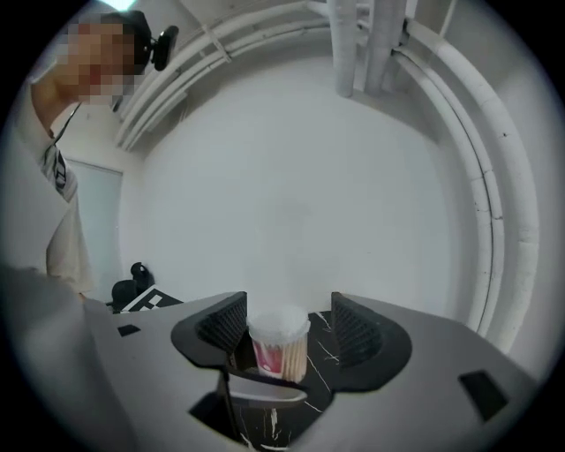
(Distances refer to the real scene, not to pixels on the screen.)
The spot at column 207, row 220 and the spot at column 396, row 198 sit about 119.7 cm from each other.
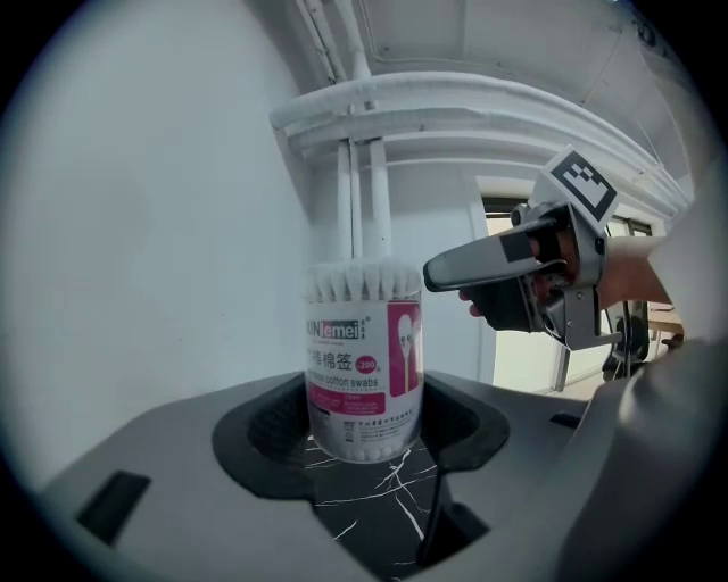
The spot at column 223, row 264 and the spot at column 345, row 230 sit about 59.6 cm from each other.
